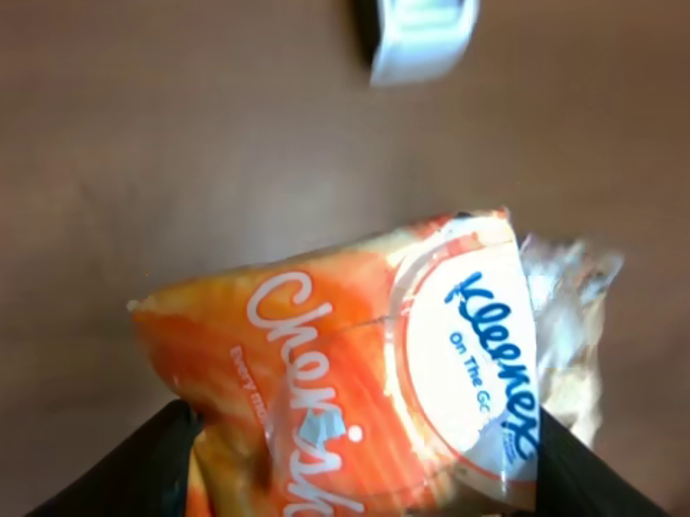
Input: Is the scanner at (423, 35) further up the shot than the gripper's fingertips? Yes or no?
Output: Yes.
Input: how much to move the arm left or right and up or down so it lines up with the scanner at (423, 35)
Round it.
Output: Approximately 7 cm to the right and 7 cm up.
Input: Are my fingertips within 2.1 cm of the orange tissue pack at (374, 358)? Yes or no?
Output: No.
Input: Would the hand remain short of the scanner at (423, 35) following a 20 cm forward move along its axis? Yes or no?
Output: Yes.
